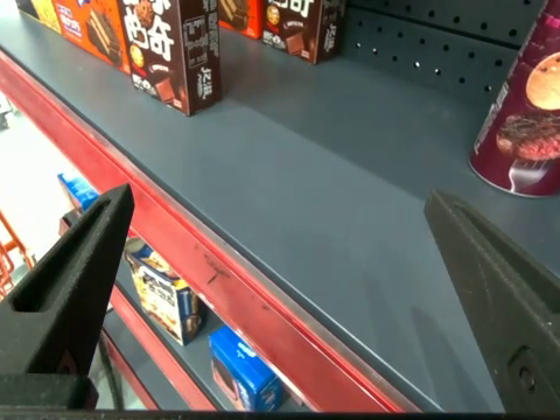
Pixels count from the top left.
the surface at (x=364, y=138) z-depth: 371 millimetres
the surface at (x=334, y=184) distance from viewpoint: 320 millimetres
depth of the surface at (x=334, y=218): 293 millimetres
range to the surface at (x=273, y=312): 250 millimetres
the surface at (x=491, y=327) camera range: 94 millimetres
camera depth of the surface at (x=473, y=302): 102 millimetres
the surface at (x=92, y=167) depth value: 364 millimetres
